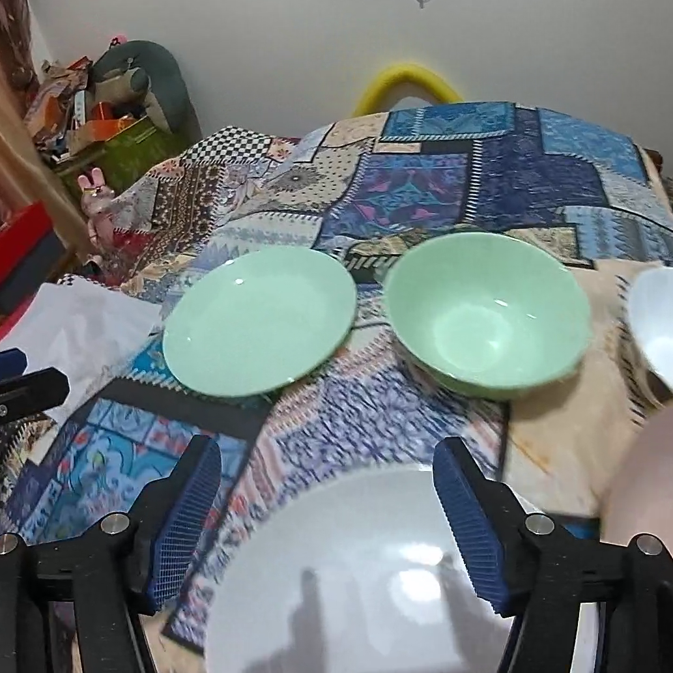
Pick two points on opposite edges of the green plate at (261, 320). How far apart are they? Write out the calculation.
Actual size ≈ 18.5 cm
Edges: (169, 370), (350, 275)
Apparent size = √((350 − 169)² + (370 − 275)²) = 204 px
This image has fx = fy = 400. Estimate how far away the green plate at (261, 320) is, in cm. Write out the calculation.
Distance from the camera = focal length × actual size / apparent size = 400 × 18.5 / 204 = 36.3 cm
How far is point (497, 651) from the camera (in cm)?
14.8
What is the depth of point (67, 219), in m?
1.44
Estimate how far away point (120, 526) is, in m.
0.07
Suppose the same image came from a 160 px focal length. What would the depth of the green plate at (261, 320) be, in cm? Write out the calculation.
Distance from the camera = focal length × actual size / apparent size = 160 × 18.5 / 204 = 14.5 cm
